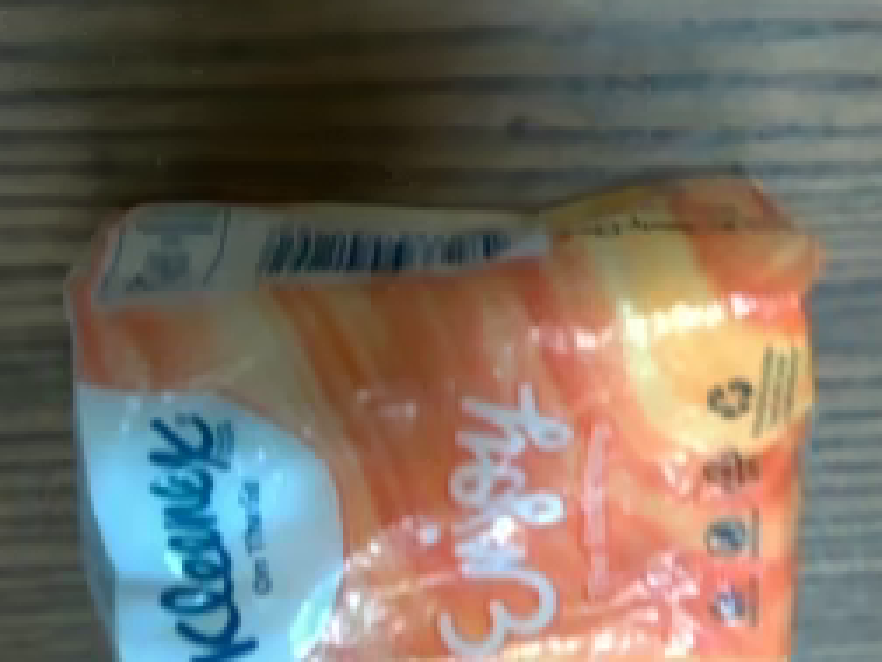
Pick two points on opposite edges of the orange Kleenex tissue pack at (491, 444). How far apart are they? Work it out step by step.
Actual size: about 7.0 cm
Edge pixels: (80, 468), (807, 426)
Size in pixels = sqrt((807 - 80)^2 + (468 - 426)^2) = 728 px
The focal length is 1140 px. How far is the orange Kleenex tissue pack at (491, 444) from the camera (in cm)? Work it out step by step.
Distance from the camera = focal length * actual size / size in pixels = 1140 * 7.0 / 728 = 11.0 cm
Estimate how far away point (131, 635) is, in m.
0.11
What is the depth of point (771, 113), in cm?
13.1
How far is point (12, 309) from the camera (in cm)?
13.2
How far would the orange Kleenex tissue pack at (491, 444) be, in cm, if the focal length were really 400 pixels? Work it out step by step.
Distance from the camera = focal length * actual size / size in pixels = 400 * 7.0 / 728 = 3.8 cm
